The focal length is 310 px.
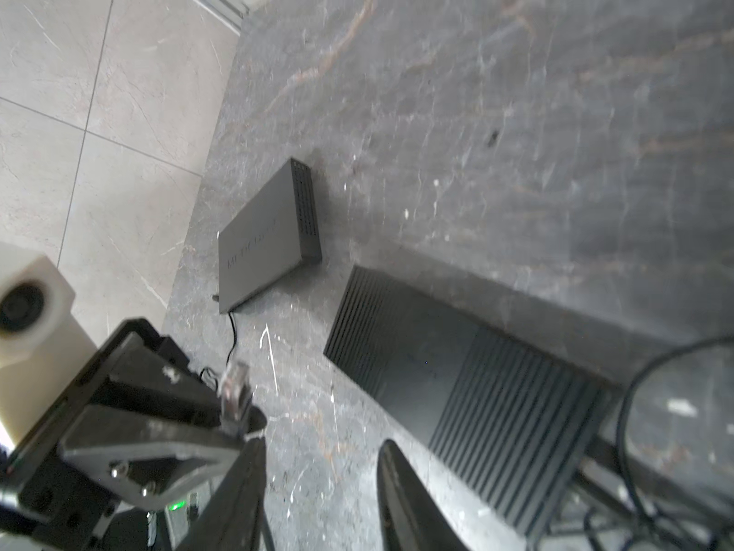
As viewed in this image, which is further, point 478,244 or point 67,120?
point 67,120

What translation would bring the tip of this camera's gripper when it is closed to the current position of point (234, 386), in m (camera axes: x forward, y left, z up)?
(0.016, 0.034, 0.012)

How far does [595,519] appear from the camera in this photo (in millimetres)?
144

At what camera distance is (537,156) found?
0.585 feet

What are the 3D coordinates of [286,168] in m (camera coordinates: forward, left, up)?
(0.292, 0.081, 0.098)

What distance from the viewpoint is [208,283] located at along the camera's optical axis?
43.9 centimetres

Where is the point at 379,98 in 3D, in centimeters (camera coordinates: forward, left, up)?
(26.1, -0.7, 13.8)

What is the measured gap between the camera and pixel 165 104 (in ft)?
1.74

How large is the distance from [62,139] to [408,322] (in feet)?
2.11

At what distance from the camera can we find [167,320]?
1.779 ft

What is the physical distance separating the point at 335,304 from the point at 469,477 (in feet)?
0.48

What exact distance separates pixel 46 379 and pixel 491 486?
203mm

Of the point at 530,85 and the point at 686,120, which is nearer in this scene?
the point at 686,120

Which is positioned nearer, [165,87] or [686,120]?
[686,120]

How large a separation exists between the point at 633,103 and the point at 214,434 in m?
0.23

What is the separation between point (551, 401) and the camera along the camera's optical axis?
0.443 feet

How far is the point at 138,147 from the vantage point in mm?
521

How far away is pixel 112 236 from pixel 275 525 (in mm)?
569

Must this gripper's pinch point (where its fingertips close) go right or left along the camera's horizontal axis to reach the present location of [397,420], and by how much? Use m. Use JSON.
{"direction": "right", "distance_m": 0.031}

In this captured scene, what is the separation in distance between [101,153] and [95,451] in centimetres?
58.7

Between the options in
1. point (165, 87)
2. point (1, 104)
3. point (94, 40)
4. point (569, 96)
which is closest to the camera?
point (569, 96)

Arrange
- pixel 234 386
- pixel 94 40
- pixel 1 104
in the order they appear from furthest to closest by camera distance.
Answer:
pixel 94 40 → pixel 1 104 → pixel 234 386

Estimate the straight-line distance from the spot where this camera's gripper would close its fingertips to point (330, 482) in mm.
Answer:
169

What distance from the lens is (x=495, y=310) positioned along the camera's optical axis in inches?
7.06

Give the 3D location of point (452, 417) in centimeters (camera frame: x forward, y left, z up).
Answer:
(15.9, -4.0, -6.5)

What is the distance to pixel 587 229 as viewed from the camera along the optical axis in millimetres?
160

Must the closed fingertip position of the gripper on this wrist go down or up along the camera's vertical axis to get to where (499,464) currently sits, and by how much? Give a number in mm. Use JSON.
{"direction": "down", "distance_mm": 25}
